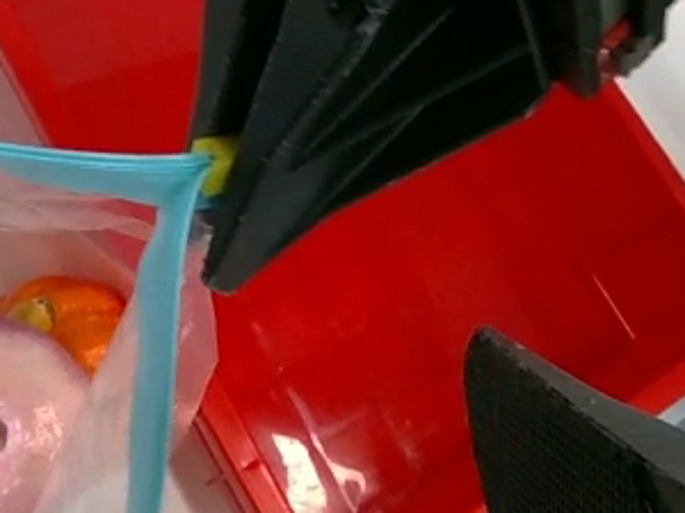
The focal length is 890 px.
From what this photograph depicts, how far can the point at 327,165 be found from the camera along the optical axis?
17.4 cm

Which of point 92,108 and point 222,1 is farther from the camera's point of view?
point 92,108

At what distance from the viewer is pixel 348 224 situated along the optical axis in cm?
47.9

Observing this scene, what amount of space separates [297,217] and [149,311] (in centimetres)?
3.6

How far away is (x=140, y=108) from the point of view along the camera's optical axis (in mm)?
455

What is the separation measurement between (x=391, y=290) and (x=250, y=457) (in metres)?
0.151

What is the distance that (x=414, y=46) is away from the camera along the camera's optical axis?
6.29 inches

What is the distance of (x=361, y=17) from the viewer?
0.139m

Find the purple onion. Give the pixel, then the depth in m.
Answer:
(1,429), 0.276 m

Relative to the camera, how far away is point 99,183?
7.03 inches

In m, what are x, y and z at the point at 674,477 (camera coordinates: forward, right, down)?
(0.092, 0.032, 0.022)

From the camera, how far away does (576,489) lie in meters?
0.109

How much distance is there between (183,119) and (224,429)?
7.21 inches

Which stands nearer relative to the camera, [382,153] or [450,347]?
[382,153]

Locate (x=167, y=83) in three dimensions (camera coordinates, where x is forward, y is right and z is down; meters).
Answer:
(0.467, -0.093, -0.093)

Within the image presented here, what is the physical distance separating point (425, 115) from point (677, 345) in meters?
0.336

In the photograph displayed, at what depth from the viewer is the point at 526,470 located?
12.6 centimetres

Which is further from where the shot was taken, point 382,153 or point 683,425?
point 683,425
